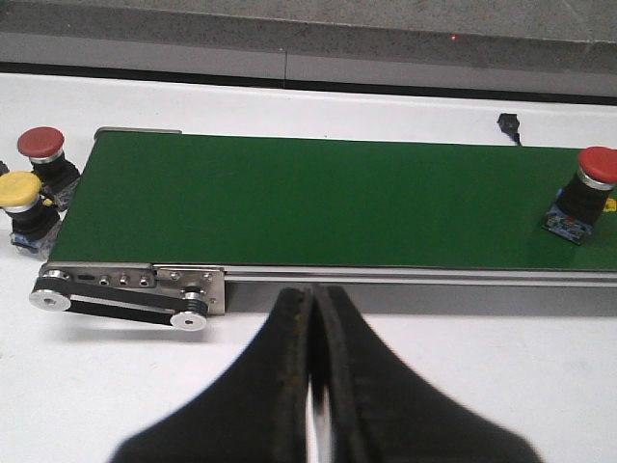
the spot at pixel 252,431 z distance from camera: 0.060 metres
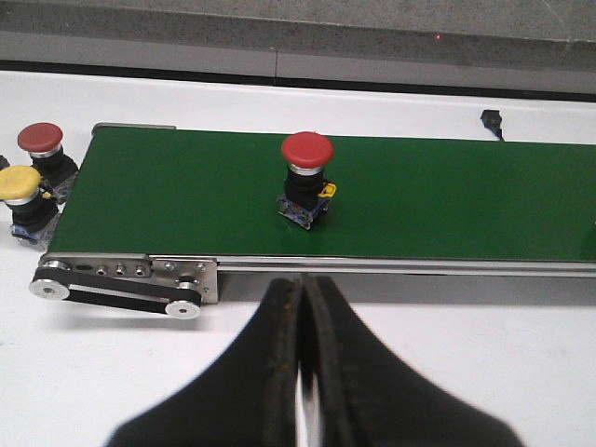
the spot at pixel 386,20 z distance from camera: 0.576 metres
